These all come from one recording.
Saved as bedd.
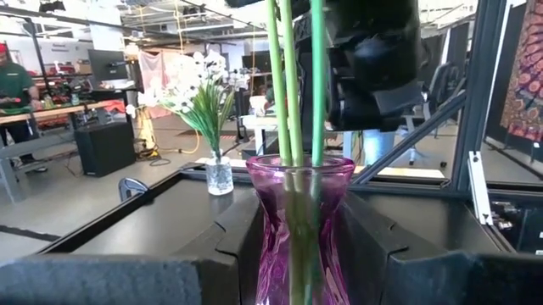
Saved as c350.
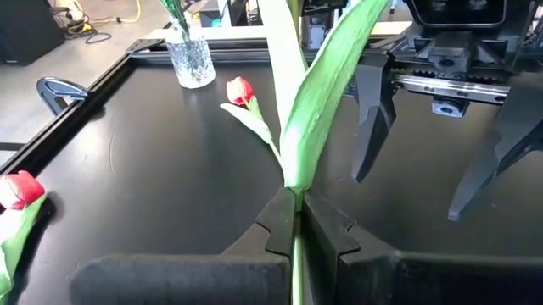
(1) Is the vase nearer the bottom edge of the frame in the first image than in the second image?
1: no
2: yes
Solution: 2
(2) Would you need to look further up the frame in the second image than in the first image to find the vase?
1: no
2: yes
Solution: 2
